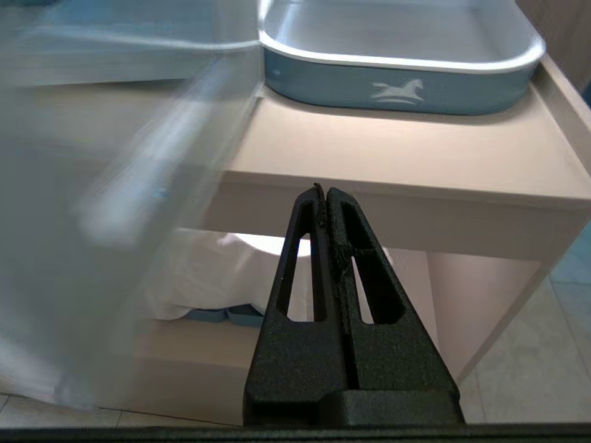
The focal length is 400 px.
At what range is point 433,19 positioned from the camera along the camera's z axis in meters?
0.63

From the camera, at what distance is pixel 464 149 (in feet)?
1.35

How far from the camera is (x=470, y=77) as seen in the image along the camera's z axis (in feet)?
1.39

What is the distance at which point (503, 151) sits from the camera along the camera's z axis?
0.41 meters

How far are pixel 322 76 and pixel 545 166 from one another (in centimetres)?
24.5

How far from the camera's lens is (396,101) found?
1.474ft

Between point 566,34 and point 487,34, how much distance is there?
1.554 ft

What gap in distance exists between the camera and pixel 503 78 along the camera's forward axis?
1.405ft

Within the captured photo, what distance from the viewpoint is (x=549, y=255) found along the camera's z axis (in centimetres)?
44.2

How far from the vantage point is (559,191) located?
370mm

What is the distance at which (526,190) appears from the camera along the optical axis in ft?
1.22

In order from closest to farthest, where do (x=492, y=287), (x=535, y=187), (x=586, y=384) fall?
(x=535, y=187)
(x=492, y=287)
(x=586, y=384)

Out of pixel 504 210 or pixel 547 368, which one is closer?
pixel 504 210

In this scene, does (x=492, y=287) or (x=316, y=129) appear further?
(x=492, y=287)

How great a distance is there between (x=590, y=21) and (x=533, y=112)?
0.62m

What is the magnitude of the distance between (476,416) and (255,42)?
1.09m

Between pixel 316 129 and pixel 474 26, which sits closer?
pixel 316 129

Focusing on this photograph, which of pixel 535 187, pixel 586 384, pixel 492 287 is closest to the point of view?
pixel 535 187

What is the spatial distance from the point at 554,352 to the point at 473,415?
35.5 cm

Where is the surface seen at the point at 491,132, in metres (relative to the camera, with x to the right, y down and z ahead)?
(0.212, -0.096, 0.432)

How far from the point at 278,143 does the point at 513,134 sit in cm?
25.2

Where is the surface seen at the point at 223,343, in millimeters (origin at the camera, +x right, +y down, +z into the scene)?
(-143, 240, 788)

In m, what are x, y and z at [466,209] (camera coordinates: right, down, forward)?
(0.168, -0.012, 0.393)
